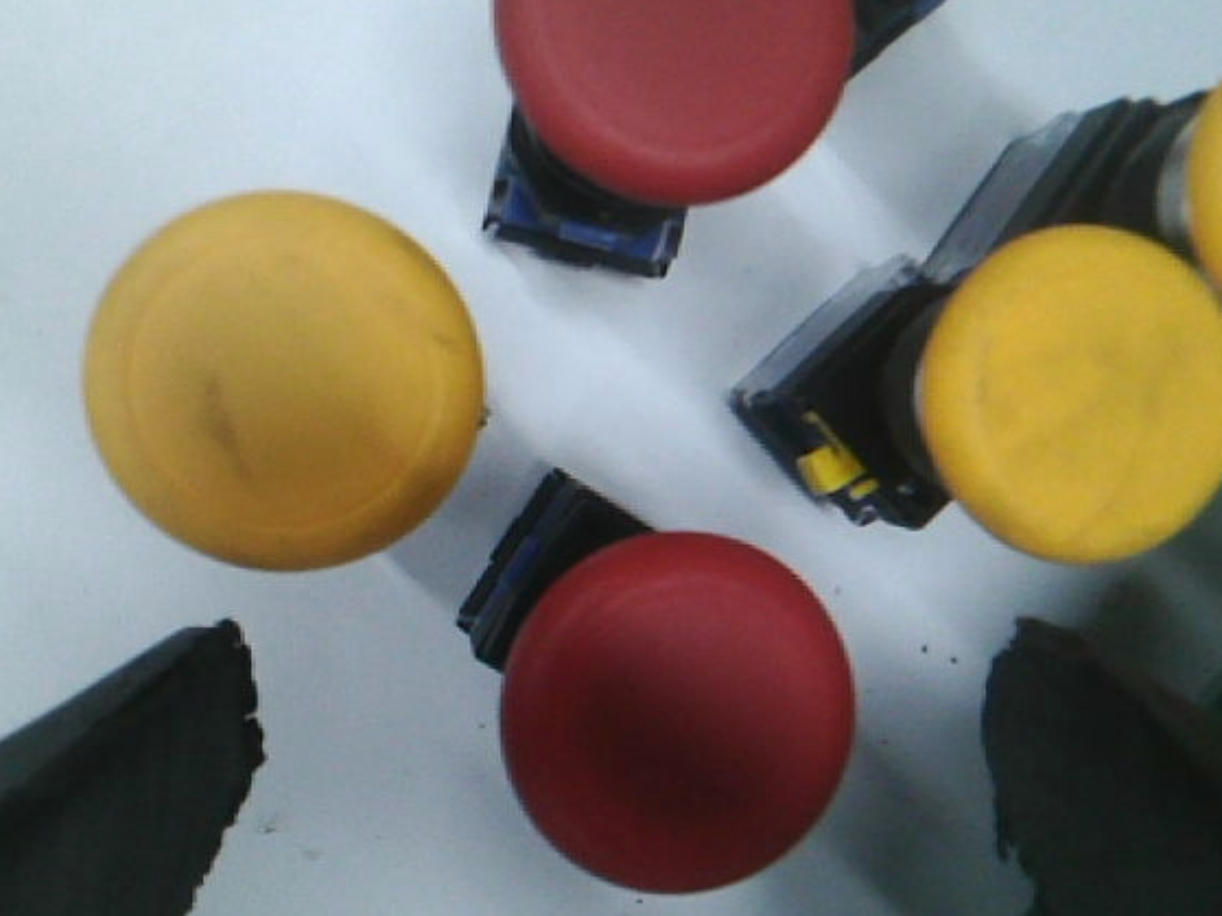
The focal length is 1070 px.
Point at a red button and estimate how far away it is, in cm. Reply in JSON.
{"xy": [676, 90], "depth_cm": 11.0}
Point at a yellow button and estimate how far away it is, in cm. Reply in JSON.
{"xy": [287, 379], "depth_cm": 10.5}
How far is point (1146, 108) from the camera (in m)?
0.161
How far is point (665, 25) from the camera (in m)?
0.110
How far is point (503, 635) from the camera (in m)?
0.149
